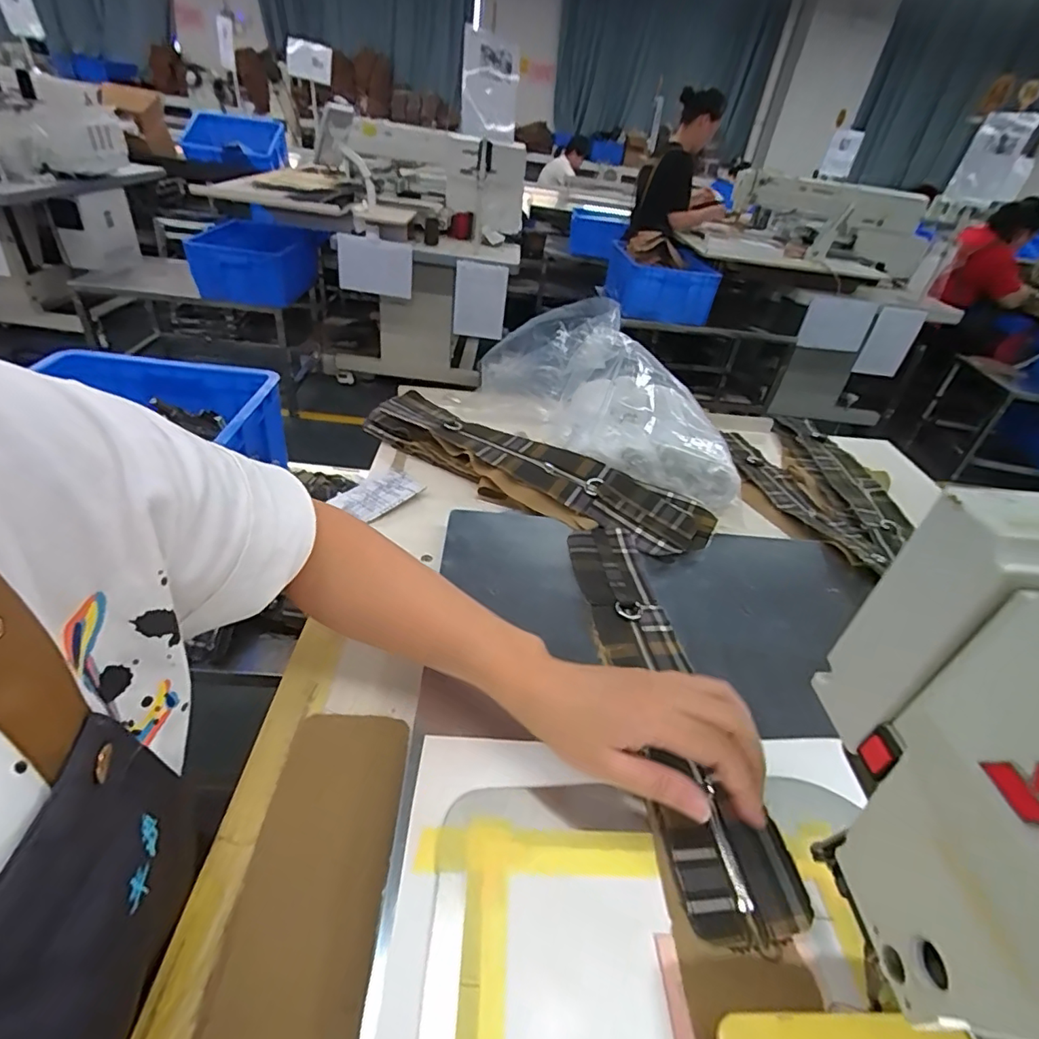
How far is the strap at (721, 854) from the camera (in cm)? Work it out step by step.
Endpoints: (574, 532), (769, 955)
True size: about 37.4 cm
Size in pixels = sqrt((769 - 574)^2 + (955 - 532)^2) = 466 px
Focal length: about 540 px
Distance from the camera = focal length * true size / size in pixels = 540 * 37.4 / 466 = 43.3 cm
